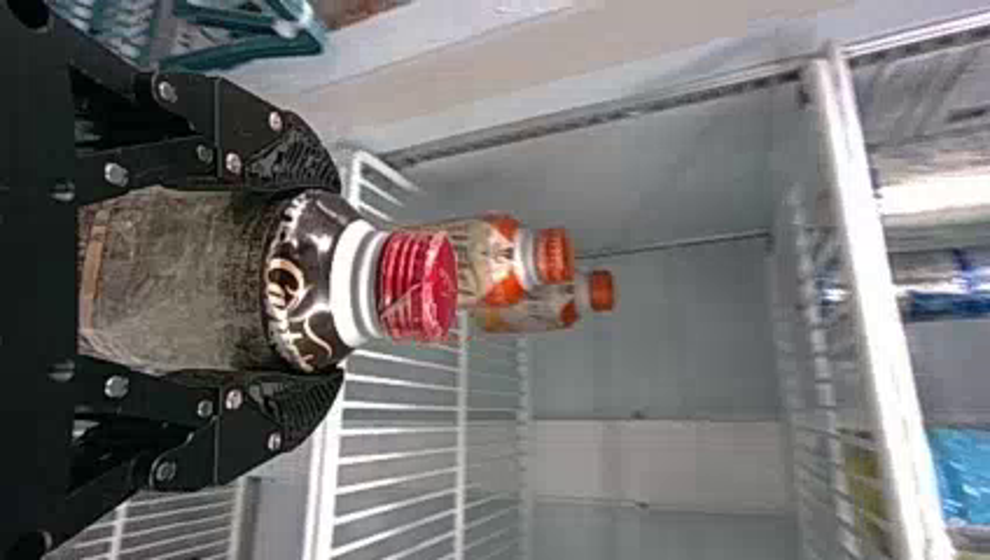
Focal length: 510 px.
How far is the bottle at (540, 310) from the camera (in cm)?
47.6
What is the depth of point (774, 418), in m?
0.505
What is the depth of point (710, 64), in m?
0.279
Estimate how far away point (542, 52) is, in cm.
27.5
